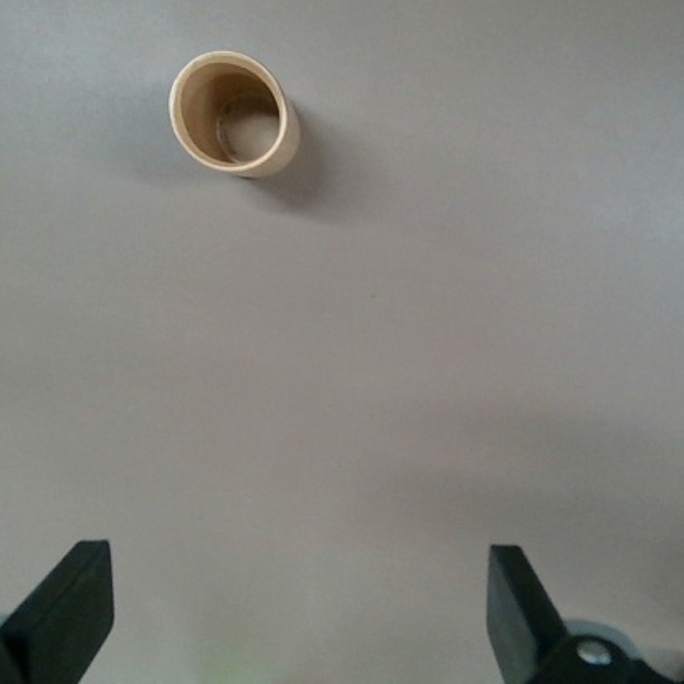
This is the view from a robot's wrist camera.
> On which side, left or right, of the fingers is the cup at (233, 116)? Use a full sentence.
Aligning the TCP with the cup at (233, 116) requires a shift to the left.
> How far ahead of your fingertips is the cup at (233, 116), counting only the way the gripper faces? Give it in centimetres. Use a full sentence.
Ignoring sideways offset, the cup at (233, 116) is ahead of the fingertips along the gripper's axis by 39.5 cm.
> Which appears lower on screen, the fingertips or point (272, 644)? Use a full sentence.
In the picture, point (272, 644) appears lower than the fingertips.
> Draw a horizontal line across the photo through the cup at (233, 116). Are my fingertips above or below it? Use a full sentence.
The fingertips appear below the cup at (233, 116) in the photo.
